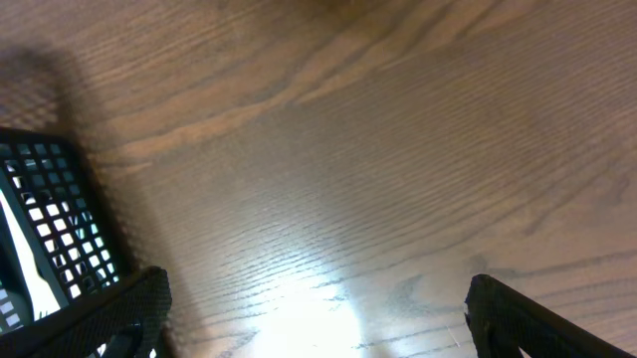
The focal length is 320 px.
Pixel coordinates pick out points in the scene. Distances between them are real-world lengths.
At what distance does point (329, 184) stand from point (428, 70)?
0.415 feet

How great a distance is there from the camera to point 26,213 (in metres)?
0.216

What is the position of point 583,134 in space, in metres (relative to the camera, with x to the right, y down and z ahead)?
(0.225, -0.036, 0.268)

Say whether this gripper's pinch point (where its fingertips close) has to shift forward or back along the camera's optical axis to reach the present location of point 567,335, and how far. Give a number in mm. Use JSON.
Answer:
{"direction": "back", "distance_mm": 34}

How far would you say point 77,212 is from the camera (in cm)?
26.1

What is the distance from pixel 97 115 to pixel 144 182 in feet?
0.236

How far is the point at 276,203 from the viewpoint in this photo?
0.287 metres

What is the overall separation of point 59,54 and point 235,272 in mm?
248

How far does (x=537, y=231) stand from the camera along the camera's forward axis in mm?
279

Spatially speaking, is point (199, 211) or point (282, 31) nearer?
point (282, 31)

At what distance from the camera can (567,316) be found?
287 mm

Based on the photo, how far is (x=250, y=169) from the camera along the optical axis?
0.934 feet

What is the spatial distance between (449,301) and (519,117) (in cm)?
17.1

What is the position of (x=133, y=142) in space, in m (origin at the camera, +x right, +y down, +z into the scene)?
(-0.162, -0.031, 0.286)

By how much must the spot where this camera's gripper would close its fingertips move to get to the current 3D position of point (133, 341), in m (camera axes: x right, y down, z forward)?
(-0.046, 0.007, -0.013)

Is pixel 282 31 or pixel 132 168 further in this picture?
pixel 132 168

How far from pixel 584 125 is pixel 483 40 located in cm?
11.2

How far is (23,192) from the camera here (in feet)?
0.723

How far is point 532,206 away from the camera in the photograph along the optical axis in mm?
277

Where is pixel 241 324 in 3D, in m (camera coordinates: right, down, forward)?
(-0.070, 0.139, 0.303)

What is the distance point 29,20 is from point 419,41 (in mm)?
334

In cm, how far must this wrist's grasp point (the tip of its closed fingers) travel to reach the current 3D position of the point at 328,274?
20.6

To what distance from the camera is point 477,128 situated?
0.271 metres

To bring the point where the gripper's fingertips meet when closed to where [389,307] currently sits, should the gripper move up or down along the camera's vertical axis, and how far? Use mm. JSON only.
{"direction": "down", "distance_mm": 84}
